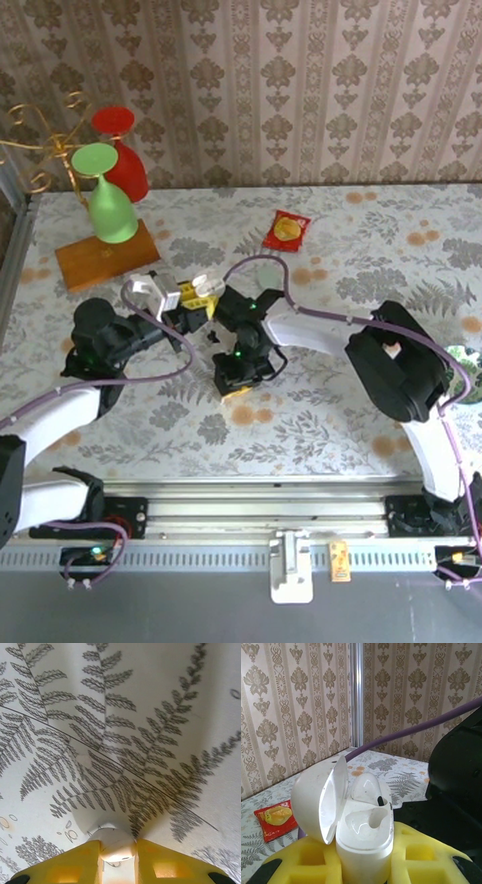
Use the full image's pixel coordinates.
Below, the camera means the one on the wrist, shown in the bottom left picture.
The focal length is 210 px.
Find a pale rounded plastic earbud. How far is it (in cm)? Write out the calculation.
Pixel: (114, 842)
Edges: (102, 827), (126, 859)
Span in pixels = sqrt((126 - 102)^2 + (859 - 827)^2) = 40 px
Actual span ≈ 1.8 cm
Depth = focal length * actual span / span in pixels = 210 * 1.8 / 40 = 9.4 cm
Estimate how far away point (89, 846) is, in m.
0.083
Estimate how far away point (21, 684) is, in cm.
8.3
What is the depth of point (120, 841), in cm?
9.1
